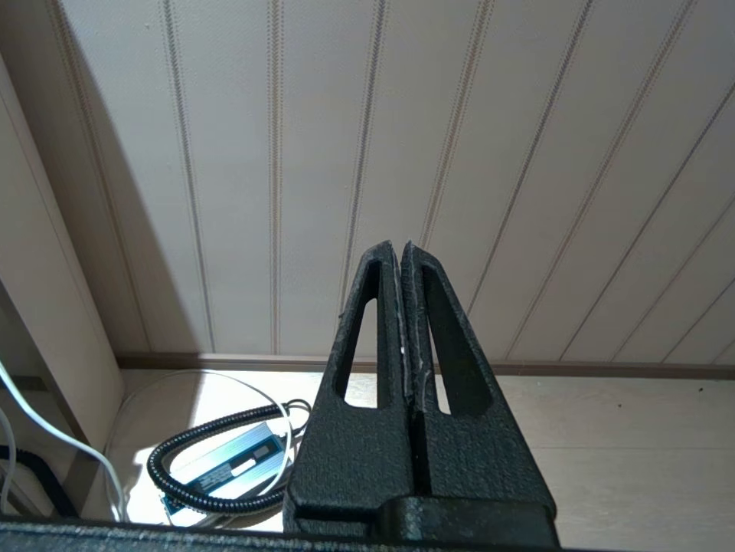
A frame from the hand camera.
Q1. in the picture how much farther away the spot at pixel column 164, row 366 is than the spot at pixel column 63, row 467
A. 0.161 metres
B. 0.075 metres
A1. A

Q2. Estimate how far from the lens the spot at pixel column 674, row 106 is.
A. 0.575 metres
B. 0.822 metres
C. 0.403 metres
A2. A

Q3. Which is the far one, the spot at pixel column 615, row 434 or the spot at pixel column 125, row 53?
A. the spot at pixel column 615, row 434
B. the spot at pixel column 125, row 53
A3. A

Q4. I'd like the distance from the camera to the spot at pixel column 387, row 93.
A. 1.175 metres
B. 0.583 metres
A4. B

